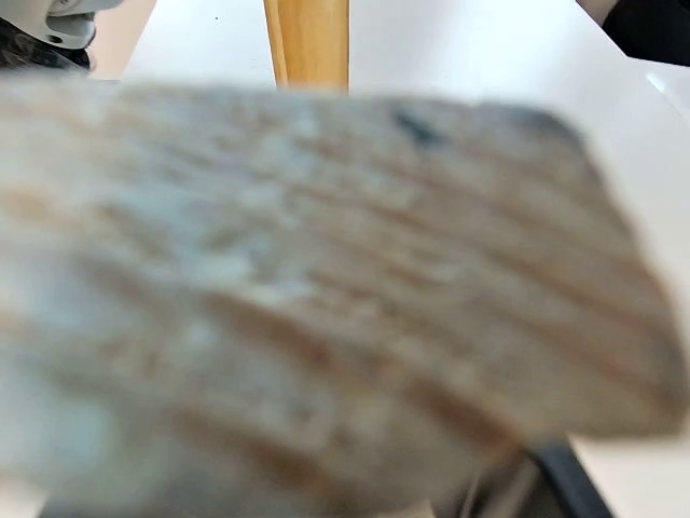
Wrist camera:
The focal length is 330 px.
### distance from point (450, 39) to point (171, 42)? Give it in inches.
~16.0 inches

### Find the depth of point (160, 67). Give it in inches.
It's about 16.1 inches away.

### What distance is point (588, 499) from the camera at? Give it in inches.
Roughly 2.0 inches from the viewpoint.

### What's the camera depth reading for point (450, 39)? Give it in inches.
The camera is 19.9 inches from point (450, 39).

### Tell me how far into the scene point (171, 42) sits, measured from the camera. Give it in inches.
Somewhere near 17.3 inches.

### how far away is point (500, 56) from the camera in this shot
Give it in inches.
The camera is 19.4 inches from point (500, 56).

